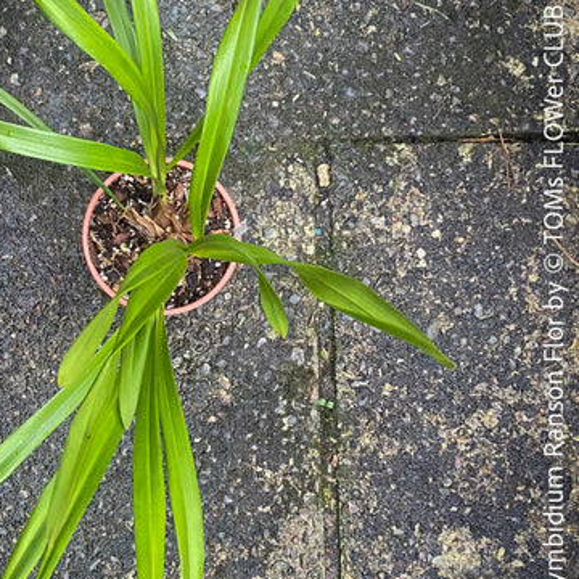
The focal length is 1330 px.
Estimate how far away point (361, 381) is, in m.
1.185
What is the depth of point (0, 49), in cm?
119.5
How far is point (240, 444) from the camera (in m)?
1.179
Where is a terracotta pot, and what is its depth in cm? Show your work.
Position in the image: (111, 291)
Edges: (81, 230), (235, 264)
Size in the image = √((235 - 81)² + (264 - 230)²) = 158 px
Actual size ≈ 13.3 cm
Distance from the camera = focal length × actual size / size in the image = 1330 × 13.3 / 158 = 112.0 cm
